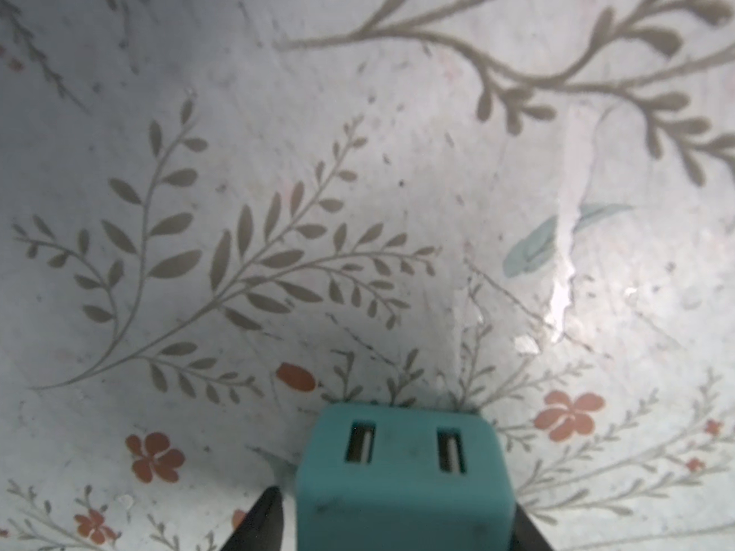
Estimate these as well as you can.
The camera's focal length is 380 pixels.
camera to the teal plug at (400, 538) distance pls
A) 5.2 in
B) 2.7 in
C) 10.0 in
B
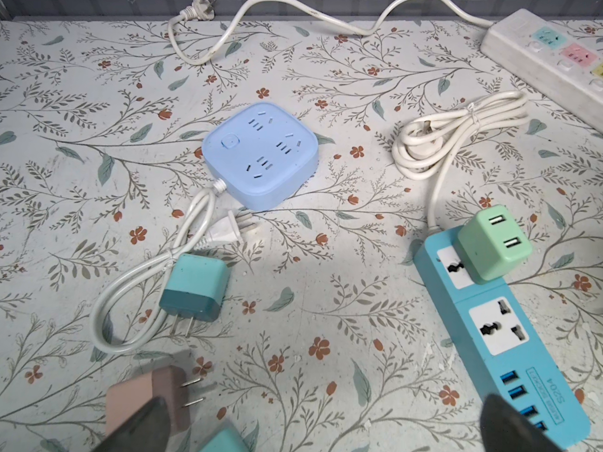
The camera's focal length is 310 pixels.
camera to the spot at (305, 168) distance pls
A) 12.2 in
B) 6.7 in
A
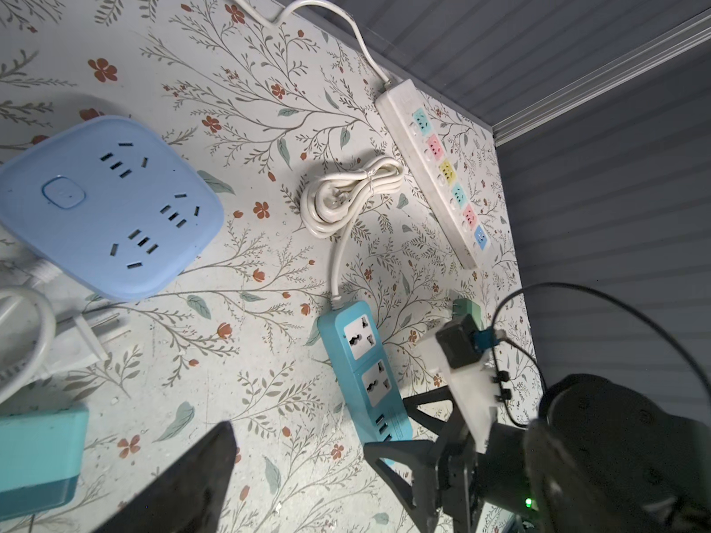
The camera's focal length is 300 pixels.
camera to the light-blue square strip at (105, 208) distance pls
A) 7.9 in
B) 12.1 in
A
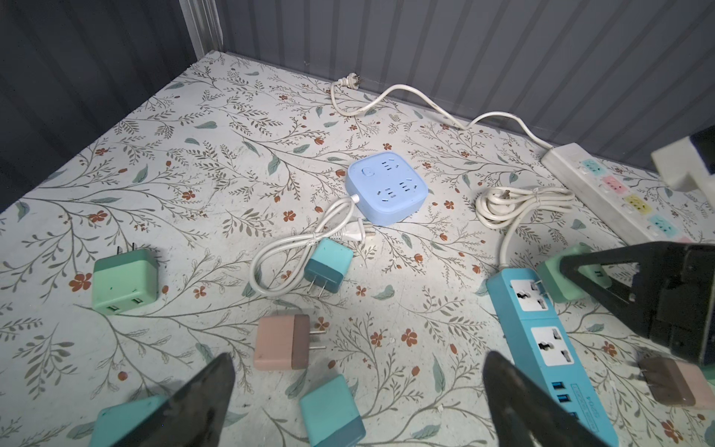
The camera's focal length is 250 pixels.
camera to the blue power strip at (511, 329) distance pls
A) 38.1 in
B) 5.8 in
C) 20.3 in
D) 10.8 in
D
